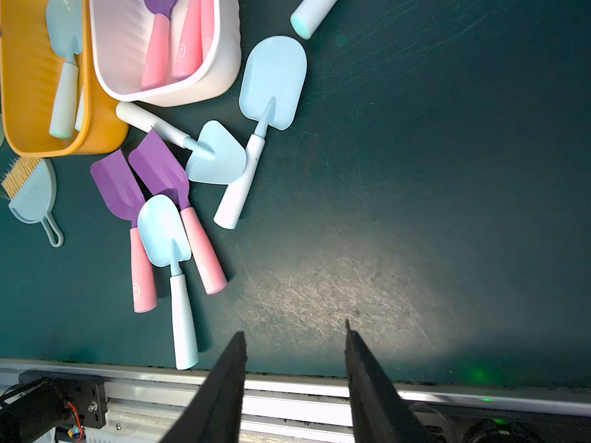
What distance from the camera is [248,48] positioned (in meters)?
0.282

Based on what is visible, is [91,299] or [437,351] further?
[91,299]

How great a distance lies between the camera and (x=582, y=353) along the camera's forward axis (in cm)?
21.9

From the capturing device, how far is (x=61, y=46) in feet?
1.173

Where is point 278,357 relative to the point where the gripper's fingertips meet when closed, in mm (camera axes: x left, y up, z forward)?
(19, -101, 201)

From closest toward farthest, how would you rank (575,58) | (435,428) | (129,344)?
(575,58), (435,428), (129,344)

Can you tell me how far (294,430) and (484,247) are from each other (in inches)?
10.79

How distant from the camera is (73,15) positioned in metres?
0.344

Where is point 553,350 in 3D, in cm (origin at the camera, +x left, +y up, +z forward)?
(-22.2, -10.3, 22.4)

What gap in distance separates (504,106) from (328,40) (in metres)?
0.176

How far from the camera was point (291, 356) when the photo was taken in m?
0.293

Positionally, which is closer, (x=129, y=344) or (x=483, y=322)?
(x=483, y=322)

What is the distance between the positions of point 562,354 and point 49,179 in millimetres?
662

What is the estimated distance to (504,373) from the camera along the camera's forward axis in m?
0.236

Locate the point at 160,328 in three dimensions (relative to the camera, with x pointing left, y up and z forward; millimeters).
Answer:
(187, -136, 347)

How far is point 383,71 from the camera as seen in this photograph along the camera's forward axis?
24.4 centimetres

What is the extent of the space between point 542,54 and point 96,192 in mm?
542

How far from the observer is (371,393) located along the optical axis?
0.236 feet

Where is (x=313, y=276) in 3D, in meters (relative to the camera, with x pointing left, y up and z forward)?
(-0.019, -0.056, 0.279)

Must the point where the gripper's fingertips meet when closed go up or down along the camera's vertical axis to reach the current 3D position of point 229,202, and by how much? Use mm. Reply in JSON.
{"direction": "up", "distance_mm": 67}

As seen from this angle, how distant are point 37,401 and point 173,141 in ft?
1.375

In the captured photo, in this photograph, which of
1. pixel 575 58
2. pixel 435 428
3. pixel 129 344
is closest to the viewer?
pixel 575 58

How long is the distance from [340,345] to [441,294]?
0.113 meters

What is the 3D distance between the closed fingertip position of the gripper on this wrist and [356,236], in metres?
0.181

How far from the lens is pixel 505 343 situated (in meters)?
0.234

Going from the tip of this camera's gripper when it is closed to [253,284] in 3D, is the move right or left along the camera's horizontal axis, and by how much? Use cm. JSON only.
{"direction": "left", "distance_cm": 4.9}
